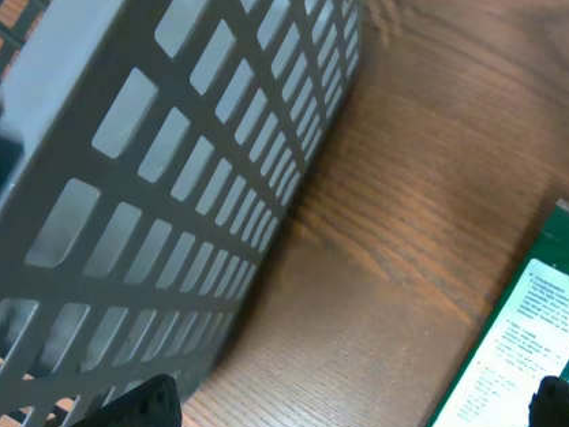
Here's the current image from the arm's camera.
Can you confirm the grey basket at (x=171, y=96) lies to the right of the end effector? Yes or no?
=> No
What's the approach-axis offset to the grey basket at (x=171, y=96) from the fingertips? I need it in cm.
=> 9.1 centimetres
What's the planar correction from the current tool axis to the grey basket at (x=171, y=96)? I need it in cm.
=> Left: 6.2 centimetres, then up: 5.1 centimetres
